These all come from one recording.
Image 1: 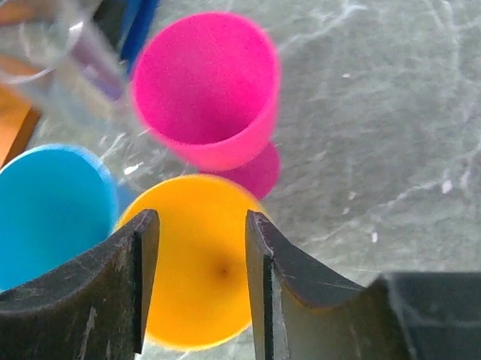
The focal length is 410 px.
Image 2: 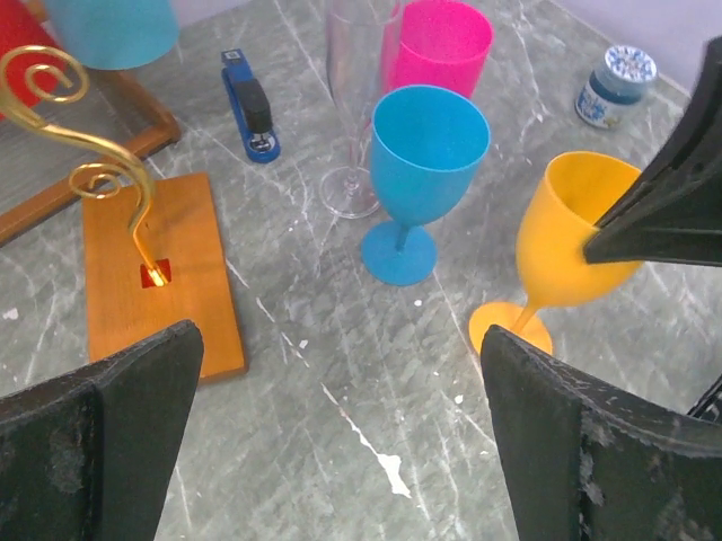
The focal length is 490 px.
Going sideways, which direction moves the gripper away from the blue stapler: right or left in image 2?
Right
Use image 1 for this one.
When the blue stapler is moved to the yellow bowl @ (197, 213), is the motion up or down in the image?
Down
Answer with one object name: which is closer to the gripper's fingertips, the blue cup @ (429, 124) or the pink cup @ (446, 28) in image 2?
The blue cup
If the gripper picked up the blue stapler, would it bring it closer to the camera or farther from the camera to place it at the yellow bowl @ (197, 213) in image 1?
Closer
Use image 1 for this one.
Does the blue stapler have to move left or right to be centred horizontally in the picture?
Right
